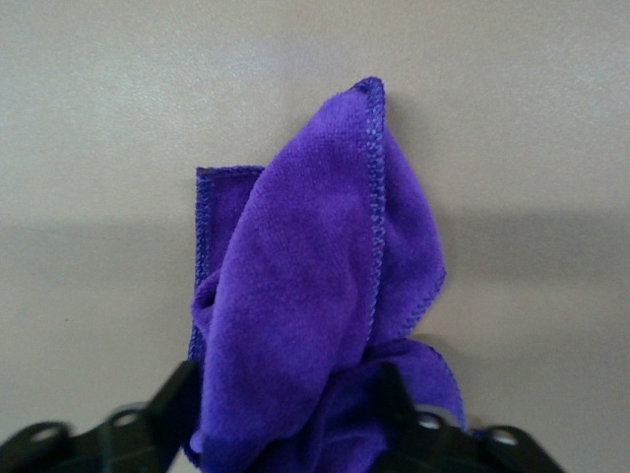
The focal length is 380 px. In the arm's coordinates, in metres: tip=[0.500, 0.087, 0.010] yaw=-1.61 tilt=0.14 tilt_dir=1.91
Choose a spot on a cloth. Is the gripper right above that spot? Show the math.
Cloth: pixel (320, 265)
Spot straight below the gripper: (292, 376)
Error right in the picture ≈ 0.016 m
Error up in the picture ≈ 0.057 m
Picture right, in the arm's axes = (cos(yaw), sin(yaw)) = (cos(-1.61), sin(-1.61)) = (-0.039, -0.999)
Picture up, in the arm's axes = (-sin(yaw), cos(yaw)) = (0.999, -0.039)
Move = error right * picture right + error up * picture up = 0.016 * (-0.039, -0.999) + 0.057 * (0.999, -0.039) = (0.056, -0.018) m
Goal = tip + move = (0.500, 0.087) + (0.056, -0.018) = (0.556, 0.069) m
Distance to move = sqrt(0.056^2 + (-0.018)^2) = 0.059 m
Lined up (within 0.02 m)? 0.059 >= 0.02, so no
